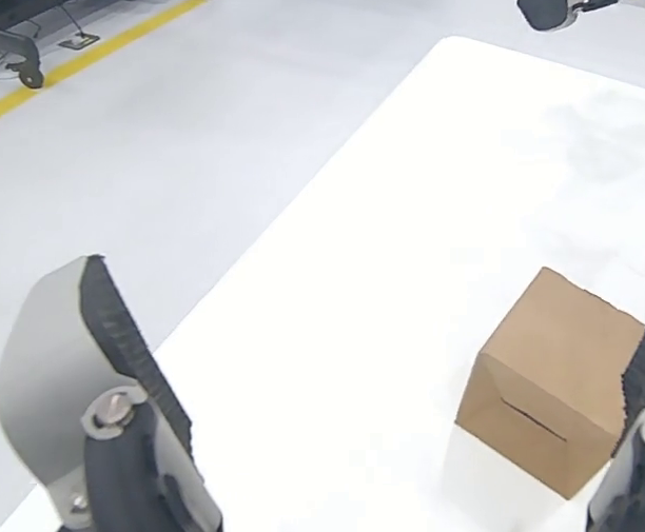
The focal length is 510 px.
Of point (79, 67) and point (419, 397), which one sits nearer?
point (419, 397)

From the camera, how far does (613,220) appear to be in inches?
16.99

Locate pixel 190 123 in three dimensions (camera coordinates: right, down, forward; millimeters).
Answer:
(-416, -452, 1684)

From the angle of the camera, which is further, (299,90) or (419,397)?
(299,90)

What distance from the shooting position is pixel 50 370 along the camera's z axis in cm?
9.0

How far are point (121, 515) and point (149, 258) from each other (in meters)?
1.269

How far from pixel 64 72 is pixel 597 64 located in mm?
2069

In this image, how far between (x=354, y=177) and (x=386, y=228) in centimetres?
7.4

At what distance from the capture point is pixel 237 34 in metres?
2.144

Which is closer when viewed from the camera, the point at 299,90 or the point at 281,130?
the point at 281,130

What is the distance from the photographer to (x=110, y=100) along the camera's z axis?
5.927 feet

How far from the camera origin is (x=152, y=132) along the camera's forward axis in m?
1.658

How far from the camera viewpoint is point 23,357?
0.092m

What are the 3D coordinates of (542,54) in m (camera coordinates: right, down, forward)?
(0.921, -0.901, 2.015)

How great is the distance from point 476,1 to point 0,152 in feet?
6.874

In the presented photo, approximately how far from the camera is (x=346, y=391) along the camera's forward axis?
1.059ft

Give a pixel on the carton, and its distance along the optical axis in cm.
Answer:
(556, 391), 22.7 cm

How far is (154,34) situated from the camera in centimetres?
215.2
